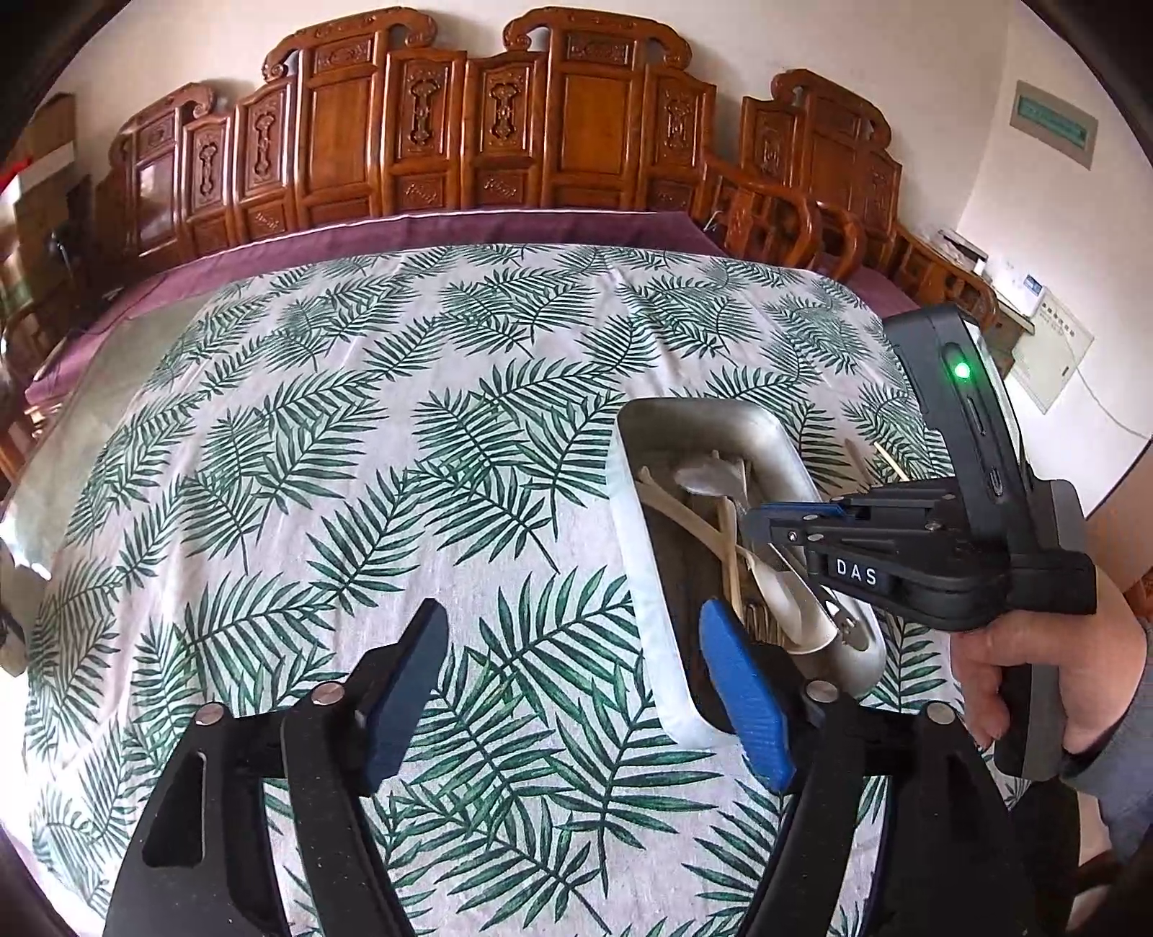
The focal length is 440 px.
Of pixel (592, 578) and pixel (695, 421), pixel (592, 578) is lower.
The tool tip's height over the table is 11.0 cm.
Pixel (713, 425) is 3.2 cm above the table.
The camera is 23.4 cm above the table.
